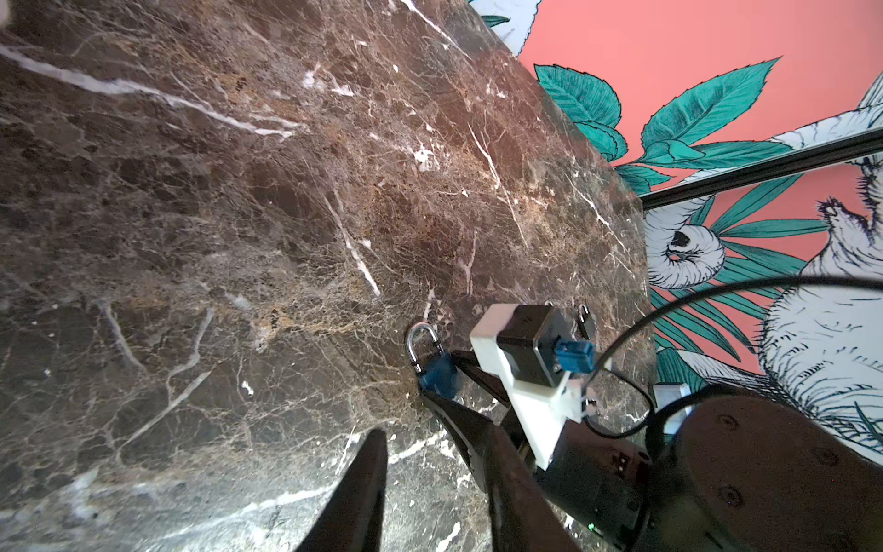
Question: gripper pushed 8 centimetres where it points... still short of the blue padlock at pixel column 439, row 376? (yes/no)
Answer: Yes

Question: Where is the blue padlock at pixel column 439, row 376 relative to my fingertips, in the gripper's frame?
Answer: Right by 0.9 centimetres / down by 11.9 centimetres / forward by 14.5 centimetres

